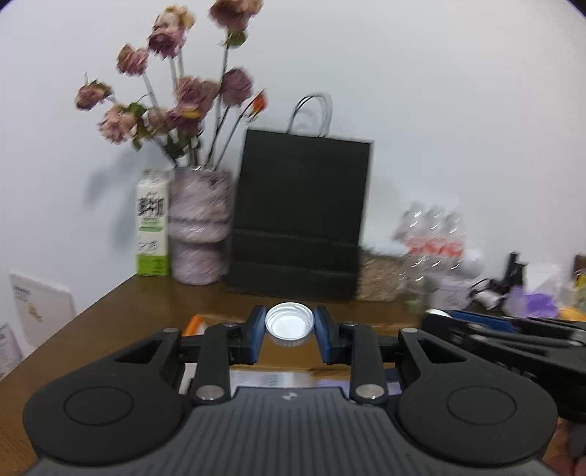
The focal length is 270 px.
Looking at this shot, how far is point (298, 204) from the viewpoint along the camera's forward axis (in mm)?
516

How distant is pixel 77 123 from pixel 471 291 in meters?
1.201

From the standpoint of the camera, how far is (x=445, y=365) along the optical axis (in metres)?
0.064

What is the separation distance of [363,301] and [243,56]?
63.1 centimetres

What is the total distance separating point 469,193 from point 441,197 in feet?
0.322

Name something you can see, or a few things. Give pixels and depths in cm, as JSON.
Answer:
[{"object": "upturned white cap", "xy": [289, 326], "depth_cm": 14.0}]

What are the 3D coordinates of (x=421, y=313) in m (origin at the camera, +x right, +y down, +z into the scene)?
(0.273, 0.143, 0.517)

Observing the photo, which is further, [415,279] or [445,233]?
[445,233]

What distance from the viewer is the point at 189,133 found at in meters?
0.428

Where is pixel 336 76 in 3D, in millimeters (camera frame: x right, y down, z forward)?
(108, -397, 553)

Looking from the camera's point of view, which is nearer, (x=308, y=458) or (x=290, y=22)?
(x=308, y=458)

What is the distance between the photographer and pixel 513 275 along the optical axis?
0.642 meters

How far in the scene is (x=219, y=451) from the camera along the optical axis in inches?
1.54

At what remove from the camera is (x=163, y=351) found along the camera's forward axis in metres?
0.076

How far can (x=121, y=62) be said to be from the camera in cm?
35.2

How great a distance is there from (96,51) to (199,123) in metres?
0.577

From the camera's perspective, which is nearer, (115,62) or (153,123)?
(153,123)

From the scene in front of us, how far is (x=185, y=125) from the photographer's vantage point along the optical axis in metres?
0.403
